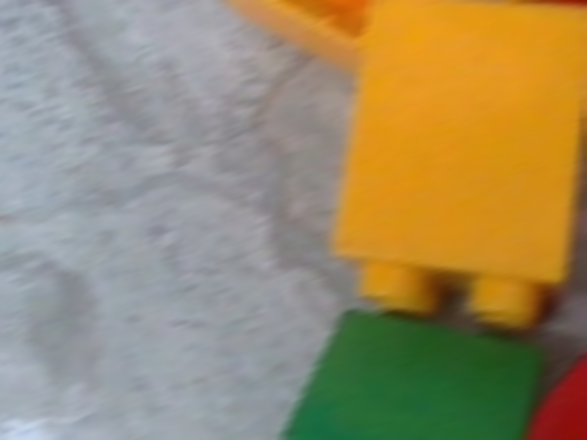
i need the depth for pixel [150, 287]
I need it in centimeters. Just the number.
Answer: 16.2
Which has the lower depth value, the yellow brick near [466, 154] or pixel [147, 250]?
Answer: yellow brick near [466, 154]
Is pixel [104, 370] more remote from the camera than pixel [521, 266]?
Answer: yes
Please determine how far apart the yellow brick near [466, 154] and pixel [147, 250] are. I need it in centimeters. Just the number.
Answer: 6.7
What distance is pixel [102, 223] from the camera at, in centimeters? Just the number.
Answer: 16.7
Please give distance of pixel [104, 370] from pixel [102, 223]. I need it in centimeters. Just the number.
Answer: 2.6
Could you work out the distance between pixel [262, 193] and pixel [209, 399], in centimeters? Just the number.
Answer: 3.7
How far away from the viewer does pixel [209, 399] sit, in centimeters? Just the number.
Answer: 15.5
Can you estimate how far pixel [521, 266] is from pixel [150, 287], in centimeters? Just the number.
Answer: 7.2
